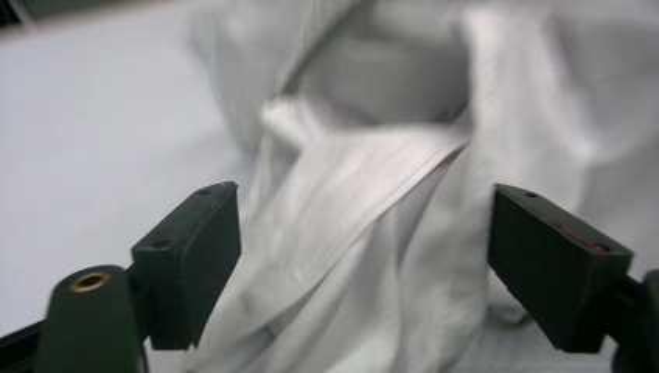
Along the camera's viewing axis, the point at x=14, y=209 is 18 cm out.
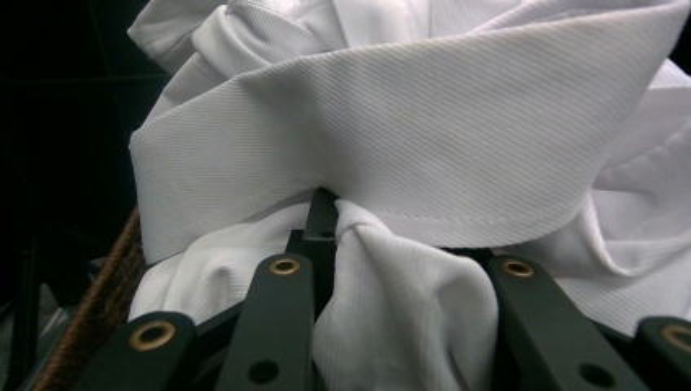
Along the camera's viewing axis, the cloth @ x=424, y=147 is 8 cm out.
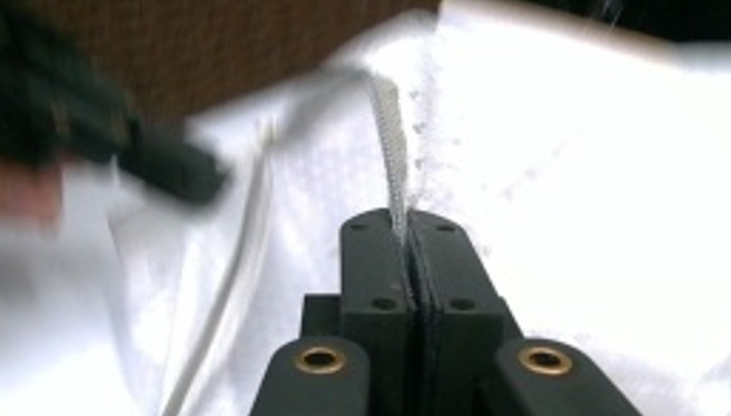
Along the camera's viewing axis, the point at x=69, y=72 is 24 cm out.
